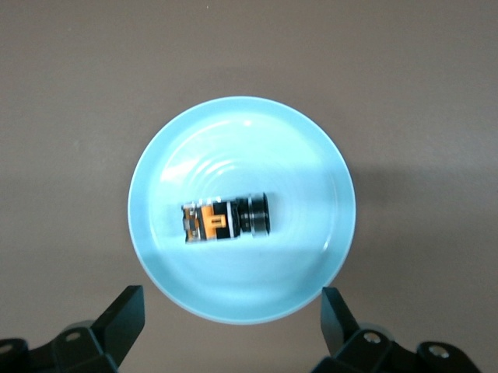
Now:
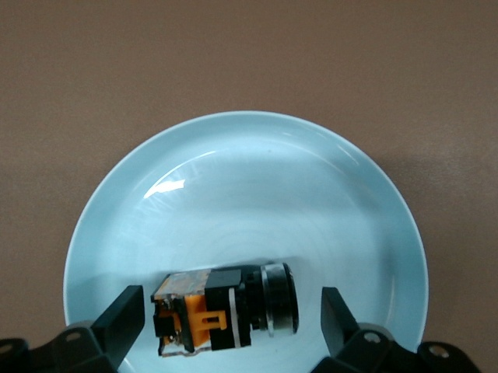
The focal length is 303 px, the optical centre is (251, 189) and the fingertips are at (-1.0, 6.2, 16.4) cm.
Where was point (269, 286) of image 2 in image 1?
[252, 205]
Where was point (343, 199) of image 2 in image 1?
[303, 153]
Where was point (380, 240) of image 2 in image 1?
[327, 179]
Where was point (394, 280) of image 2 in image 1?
[335, 204]
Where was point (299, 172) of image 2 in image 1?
[276, 136]
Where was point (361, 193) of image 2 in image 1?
[315, 148]
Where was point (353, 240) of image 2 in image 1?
[309, 179]
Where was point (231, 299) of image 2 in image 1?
[228, 208]
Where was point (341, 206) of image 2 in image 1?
[302, 158]
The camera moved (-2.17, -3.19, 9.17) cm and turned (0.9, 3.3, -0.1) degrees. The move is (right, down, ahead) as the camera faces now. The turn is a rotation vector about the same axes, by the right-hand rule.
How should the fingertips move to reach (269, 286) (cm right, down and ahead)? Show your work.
Match in image 1: (252, 205)
Lens distortion: small
With the camera's turn undone = (252, 205) rotated by (-0.9, -3.3, 0.1) degrees = (234, 210)
Shift in y = 210 − 286 = -76 px
Pixels from centre = 210 − 189 = 21 px
Depth = (focal length × move down − pixels from centre × move ahead) / shift = (303 × (-3.19) − 21 × 9.17) / (-76) = (-966.57 − 192.57) / (-76) = -1159.14 / (-76) = 15.3 cm
Right of the camera = (x − centre x) × depth / focal length = (269 − 251) × 15.3 / 303 = 0.9 cm
Down from the camera = (y − centre y) × depth / focal length = (286 − 189) × 15.3 / 303 = 4.9 cm
From the fingertips = (right, down, depth) − fingertips = (0.9, 4.9, 15.3) − (-1.0, 6.2, 16.4) = (1.9, -1.3, -1.1) cm
If I closed now, would that point be between the fingertips? maybe
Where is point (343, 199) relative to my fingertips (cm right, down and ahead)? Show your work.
Match in image 1: (303, 153)
Lens distortion: small
With the camera's turn undone = (303, 153) rotated by (-0.9, -3.3, 0.1) degrees = (285, 158)
Shift in x = 285 − 343 = -58 px
Pixels from centre = 285 − 251 = 34 px
Depth = (focal length × move right − pixels from centre × move ahead) / shift = (303 × (-2.17) − 34 × 9.17) / (-58) = (-657.51 − 311.78) / (-58) = -969.29 / (-58) = 16.7 cm
Right of the camera = (x − centre x) × depth / focal length = (343 − 251) × 16.7 / 303 = 5.1 cm
Down from the camera = (y − centre y) × depth / focal length = (199 − 189) × 16.7 / 303 = 0.6 cm
From the fingertips = (right, down, depth) − fingertips = (5.1, 0.6, 16.7) − (-1.0, 6.2, 16.4) = (6.1, -5.6, 0.3) cm
If I closed now, would that point be between the fingertips? no
